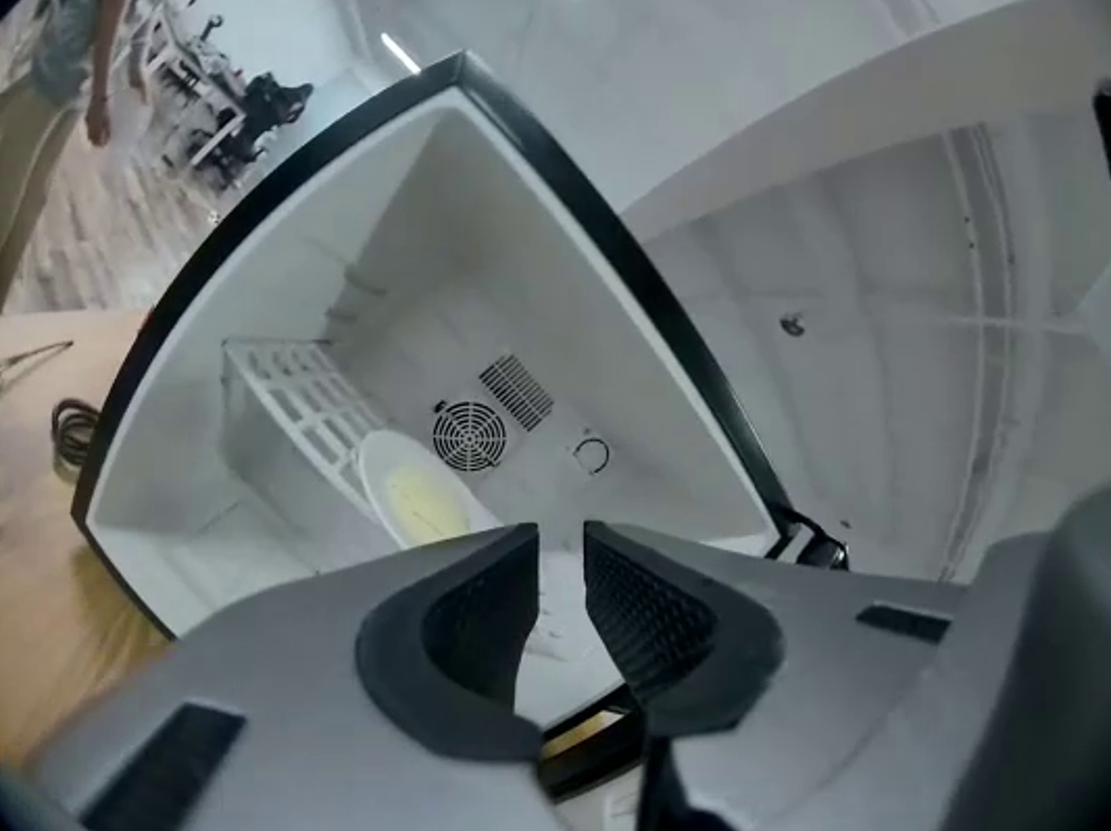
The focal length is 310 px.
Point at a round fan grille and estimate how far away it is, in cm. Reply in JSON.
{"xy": [467, 436], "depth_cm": 33.5}
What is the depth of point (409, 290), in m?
0.313
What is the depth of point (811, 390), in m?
2.932
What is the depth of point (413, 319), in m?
0.321
